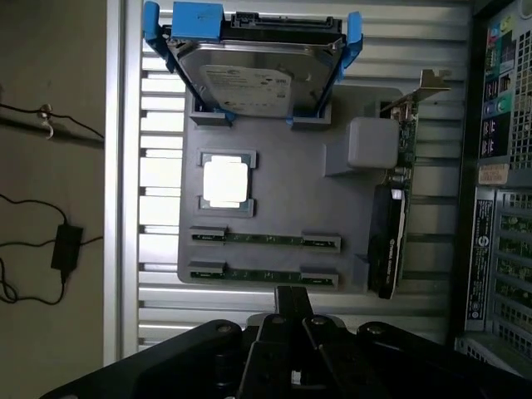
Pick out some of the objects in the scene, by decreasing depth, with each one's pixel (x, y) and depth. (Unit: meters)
1. black power adapter: [68, 238], 1.187 m
2. green RAM stick: [288, 278], 0.330 m
3. gray plastic tray: [291, 192], 0.328 m
4. green RAM stick: [227, 237], 0.325 m
5. hard drive: [249, 64], 0.200 m

